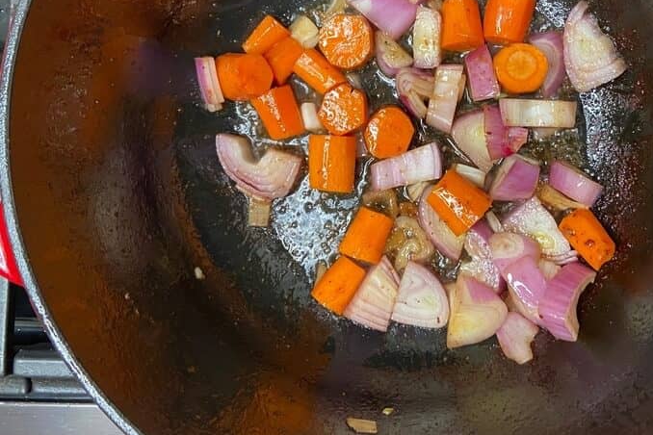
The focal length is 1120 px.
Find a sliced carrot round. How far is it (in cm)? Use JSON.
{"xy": [243, 75], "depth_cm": 49.1}
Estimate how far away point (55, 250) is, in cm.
43.4
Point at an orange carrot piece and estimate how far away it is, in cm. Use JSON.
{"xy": [458, 201], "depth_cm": 48.2}
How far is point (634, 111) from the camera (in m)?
0.50
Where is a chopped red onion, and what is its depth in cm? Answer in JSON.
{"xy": [588, 51], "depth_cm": 49.5}
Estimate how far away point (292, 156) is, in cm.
50.0
